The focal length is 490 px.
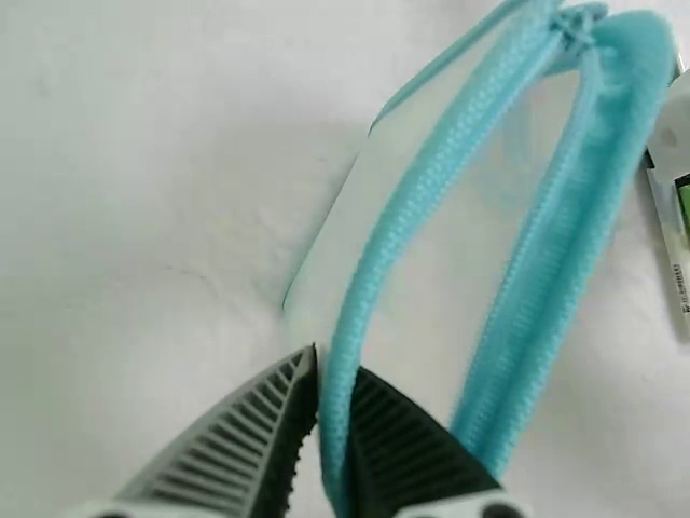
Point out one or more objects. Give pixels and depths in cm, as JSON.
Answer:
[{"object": "gaping blue pouch", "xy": [429, 243], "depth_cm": 30.0}]

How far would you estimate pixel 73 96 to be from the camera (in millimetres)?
329

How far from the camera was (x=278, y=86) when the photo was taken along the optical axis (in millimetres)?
316

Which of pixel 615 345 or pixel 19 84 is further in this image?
pixel 19 84

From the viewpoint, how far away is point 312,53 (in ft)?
1.038

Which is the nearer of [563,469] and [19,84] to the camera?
[563,469]

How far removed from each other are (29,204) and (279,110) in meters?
0.176

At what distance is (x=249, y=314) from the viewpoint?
0.301 metres

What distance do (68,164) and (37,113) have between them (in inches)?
1.77

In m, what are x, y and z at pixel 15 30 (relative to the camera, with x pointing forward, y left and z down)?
(0.342, 0.233, -0.162)

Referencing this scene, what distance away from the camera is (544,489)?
281mm

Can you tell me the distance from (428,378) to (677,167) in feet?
0.616

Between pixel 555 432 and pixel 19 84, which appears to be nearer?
pixel 555 432

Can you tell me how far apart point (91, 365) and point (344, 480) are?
0.252m

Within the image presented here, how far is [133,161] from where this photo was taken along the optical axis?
1.045 ft

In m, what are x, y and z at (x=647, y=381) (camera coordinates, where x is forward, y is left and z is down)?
(0.281, -0.174, 0.070)

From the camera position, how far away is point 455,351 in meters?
0.293

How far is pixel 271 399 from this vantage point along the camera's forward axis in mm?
113
